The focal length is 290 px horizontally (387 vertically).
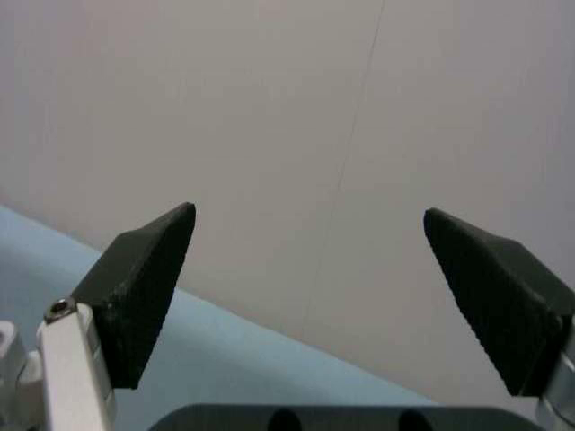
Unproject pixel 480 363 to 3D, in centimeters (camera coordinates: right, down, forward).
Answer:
(41.7, 23.4, 61.4)

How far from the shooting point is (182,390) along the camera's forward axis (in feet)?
1.813

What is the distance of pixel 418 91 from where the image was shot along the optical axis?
0.574 m

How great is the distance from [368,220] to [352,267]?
3.27 inches

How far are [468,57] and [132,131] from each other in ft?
2.279

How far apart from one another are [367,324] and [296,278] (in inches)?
6.76

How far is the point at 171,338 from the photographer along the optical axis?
22.35 inches

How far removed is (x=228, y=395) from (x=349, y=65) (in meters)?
0.535

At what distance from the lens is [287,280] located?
63.8 centimetres

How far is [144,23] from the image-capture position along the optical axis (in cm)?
60.0

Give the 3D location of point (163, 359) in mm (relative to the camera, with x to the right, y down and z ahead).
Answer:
(-235, 207, 559)

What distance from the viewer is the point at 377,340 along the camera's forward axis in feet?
2.085

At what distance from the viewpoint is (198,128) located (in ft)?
1.997

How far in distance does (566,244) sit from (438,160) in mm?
274

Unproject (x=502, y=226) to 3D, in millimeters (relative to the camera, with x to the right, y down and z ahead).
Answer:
(434, 14, 573)

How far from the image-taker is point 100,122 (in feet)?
2.028

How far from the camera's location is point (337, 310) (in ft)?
2.109

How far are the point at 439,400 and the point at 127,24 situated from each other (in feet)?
2.979
